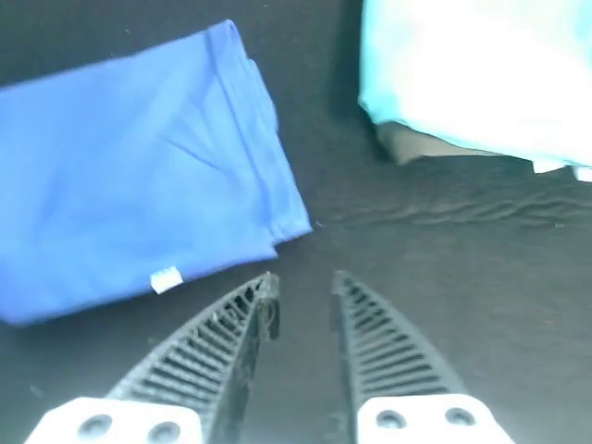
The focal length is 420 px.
Depth-wise, the spot at (577, 383) exceeds the spot at (218, 408) by 6.2 inches.
Relative to the camera, the spot at (522, 182) sits at a depth of 10.4 inches.
Measured from the camera, the spot at (95, 324) is 9.7 inches away.
The vector from the spot at (284, 393) to the spot at (541, 255) has a length of 6.9 inches.
The spot at (284, 393) appears at a camera distance of 9.4 inches.
